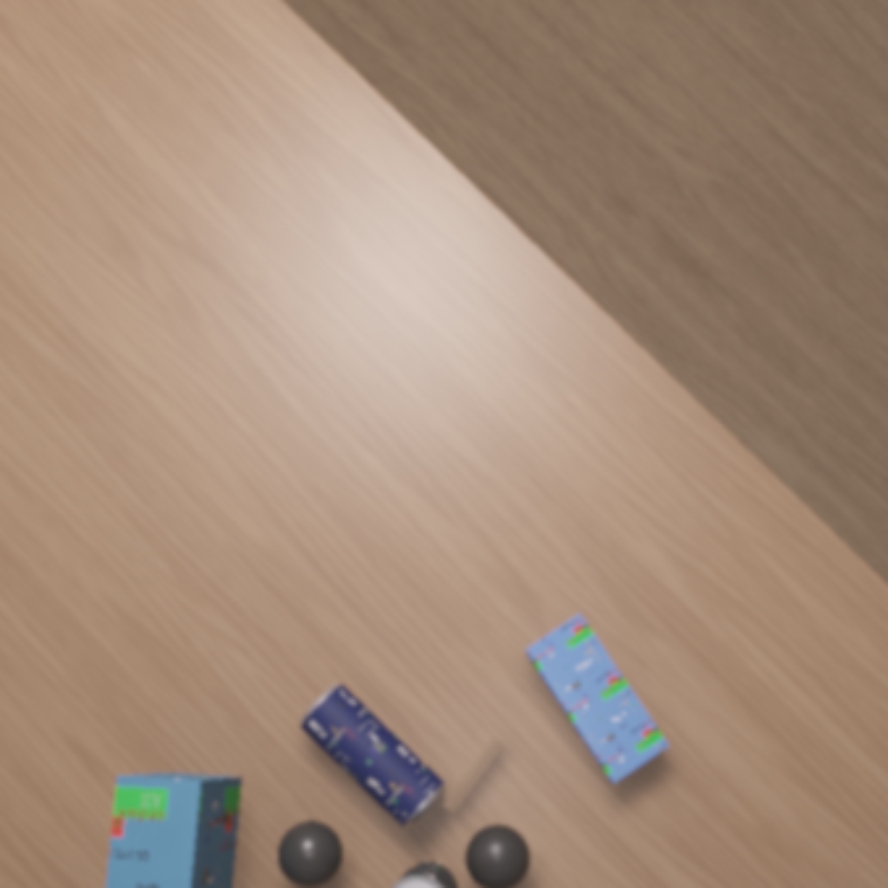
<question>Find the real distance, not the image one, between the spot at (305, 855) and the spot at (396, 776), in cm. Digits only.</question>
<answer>10</answer>
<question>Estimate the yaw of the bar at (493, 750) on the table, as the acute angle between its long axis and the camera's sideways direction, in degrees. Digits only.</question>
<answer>53</answer>
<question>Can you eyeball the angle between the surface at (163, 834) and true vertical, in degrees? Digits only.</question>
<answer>90</answer>
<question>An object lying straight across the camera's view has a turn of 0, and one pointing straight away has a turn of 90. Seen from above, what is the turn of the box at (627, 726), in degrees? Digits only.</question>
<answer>57</answer>
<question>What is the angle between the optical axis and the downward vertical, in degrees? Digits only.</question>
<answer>14</answer>
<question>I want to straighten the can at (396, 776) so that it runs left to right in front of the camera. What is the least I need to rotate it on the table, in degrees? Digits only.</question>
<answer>44</answer>
